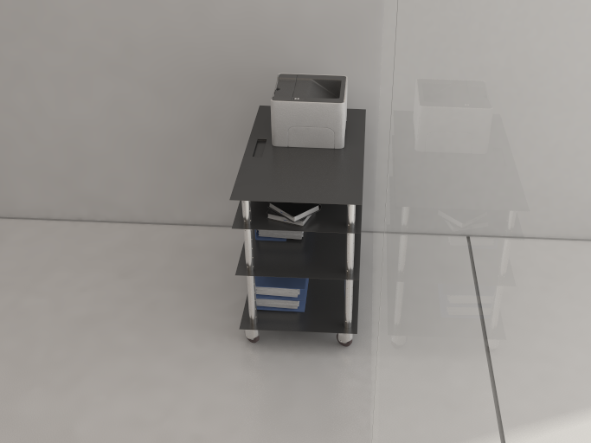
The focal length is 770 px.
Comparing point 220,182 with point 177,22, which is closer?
point 177,22

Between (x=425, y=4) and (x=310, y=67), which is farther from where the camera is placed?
(x=310, y=67)

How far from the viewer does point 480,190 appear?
1.52 ft

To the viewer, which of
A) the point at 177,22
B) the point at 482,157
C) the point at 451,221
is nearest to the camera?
the point at 482,157

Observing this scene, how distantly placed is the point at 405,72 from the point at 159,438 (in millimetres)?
2345

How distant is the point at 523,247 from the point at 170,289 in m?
3.95

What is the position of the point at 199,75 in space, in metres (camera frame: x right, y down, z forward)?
(-0.51, -0.78, 4.21)

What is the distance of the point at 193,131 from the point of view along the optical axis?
4.39 meters

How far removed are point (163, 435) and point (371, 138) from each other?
197 centimetres

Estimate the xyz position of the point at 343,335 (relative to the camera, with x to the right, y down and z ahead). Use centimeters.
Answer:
(23, 55, 372)

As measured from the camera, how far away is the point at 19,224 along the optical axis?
15.6ft

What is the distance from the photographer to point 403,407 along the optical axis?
3.64ft

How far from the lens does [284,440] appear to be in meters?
3.27

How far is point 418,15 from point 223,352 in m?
2.83

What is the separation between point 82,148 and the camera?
452 centimetres

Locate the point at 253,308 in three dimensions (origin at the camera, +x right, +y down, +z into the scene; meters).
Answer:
(-0.20, 0.41, 3.67)

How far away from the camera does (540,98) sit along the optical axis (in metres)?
0.31

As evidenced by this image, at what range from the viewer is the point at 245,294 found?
13.6 feet

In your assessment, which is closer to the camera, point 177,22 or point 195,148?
point 177,22

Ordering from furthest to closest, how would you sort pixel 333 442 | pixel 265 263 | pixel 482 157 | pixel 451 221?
pixel 265 263 → pixel 333 442 → pixel 451 221 → pixel 482 157

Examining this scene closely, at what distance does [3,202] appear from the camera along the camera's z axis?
4.77 meters

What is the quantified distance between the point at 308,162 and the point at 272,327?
2.67 feet

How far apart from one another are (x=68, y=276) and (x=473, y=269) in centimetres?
407
